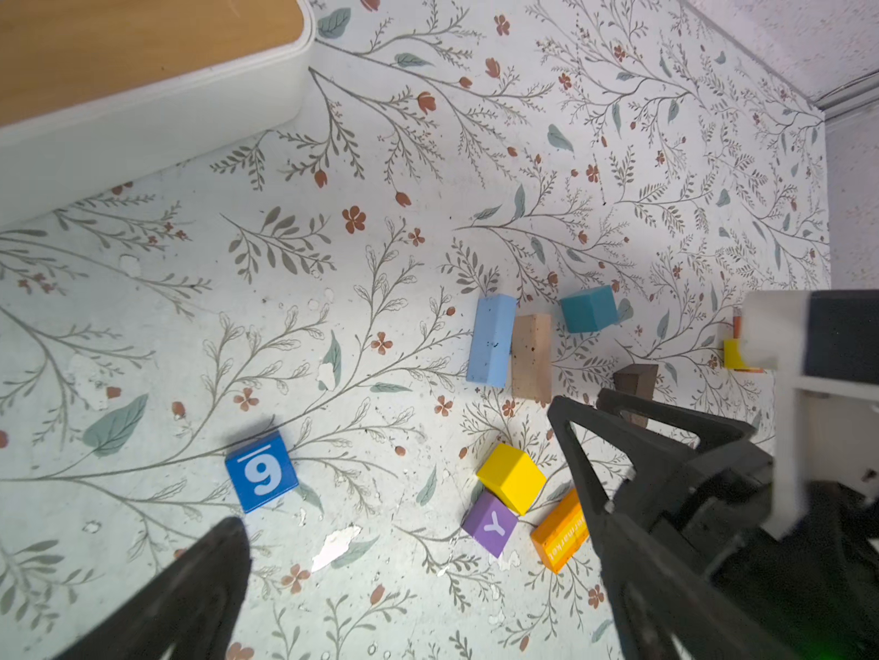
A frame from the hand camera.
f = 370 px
**Question:** Project the fingertip-to-tan block near 531,337 vector onto the approach axis: how long is it? (Unit: cm) Digits only.
**Answer:** 17.9

**Question:** Project the fingertip-to-small yellow block near 509,473 vector onto the approach axis: how long is it? (Unit: cm) Digits only.
**Answer:** 12.2

**Question:** How far laterally do the gripper fingers have to travel to be aligned with the small yellow block near 509,473? (Unit: cm)
**Answer:** 5.7 right

**Question:** Is the tan block near 531,337 right of the gripper or left of it?
**Answer:** right

